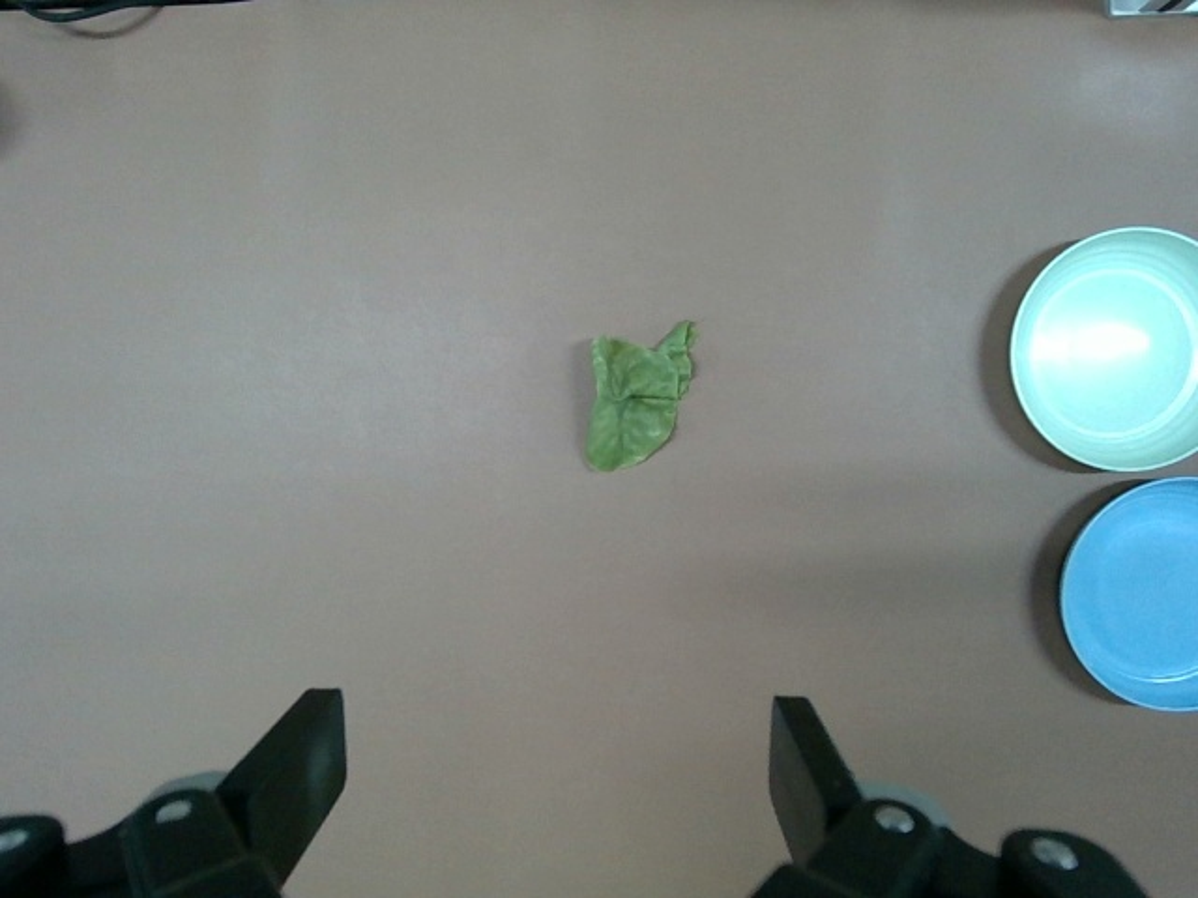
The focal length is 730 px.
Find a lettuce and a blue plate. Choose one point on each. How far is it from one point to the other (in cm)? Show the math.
Lettuce: pixel (637, 397), depth ≈ 60.4 cm
Blue plate: pixel (1142, 590), depth ≈ 60.7 cm
Offset in the image plane ≈ 45.7 cm
Depth offset = 60.7 - 60.4 = 0.3 cm
Distance = √(offset in the image plane² + depth offset²) = √(45.7² + 0.3²) = 45.7 cm
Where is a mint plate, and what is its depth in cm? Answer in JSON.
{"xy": [1118, 347], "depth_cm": 60.4}
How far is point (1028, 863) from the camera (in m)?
0.094
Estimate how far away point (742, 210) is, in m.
0.609
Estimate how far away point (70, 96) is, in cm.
61.2
